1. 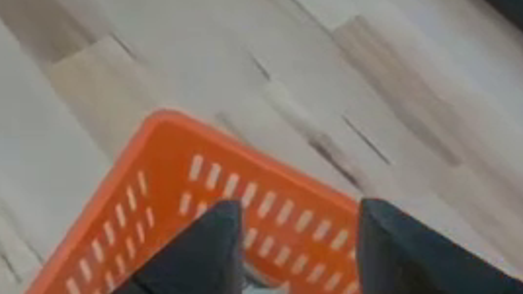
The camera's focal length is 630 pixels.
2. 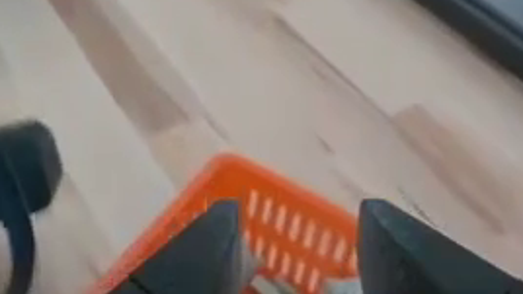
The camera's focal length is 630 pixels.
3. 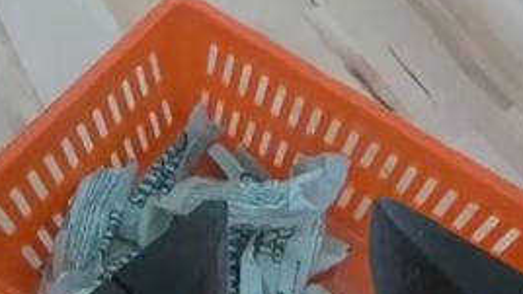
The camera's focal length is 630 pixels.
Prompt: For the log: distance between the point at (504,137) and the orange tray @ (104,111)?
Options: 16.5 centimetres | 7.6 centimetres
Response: 16.5 centimetres

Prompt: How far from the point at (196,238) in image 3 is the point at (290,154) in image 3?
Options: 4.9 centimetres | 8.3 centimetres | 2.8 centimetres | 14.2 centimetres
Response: 14.2 centimetres

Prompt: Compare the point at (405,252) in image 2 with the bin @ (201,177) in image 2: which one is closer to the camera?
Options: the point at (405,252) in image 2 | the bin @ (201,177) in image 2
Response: the point at (405,252) in image 2

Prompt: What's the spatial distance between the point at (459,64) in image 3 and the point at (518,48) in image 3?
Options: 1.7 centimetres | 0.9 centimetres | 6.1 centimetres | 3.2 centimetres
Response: 3.2 centimetres

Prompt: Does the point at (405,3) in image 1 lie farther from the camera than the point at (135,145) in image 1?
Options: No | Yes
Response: Yes

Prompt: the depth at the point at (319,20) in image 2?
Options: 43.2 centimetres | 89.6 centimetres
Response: 43.2 centimetres

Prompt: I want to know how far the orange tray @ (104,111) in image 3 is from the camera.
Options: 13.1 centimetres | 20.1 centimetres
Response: 20.1 centimetres

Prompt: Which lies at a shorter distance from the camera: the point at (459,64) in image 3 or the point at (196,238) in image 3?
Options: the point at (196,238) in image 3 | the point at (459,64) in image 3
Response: the point at (196,238) in image 3

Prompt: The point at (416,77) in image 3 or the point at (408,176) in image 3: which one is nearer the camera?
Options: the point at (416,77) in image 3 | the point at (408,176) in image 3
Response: the point at (408,176) in image 3

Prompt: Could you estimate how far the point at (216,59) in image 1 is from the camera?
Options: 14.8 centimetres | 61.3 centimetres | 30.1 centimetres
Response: 30.1 centimetres

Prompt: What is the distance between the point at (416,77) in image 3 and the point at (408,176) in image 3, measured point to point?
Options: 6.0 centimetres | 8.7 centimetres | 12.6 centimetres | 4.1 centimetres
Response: 8.7 centimetres

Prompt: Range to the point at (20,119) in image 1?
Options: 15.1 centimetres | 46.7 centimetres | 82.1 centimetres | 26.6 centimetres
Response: 26.6 centimetres

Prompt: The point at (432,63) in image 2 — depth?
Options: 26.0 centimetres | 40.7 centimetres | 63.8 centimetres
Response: 40.7 centimetres

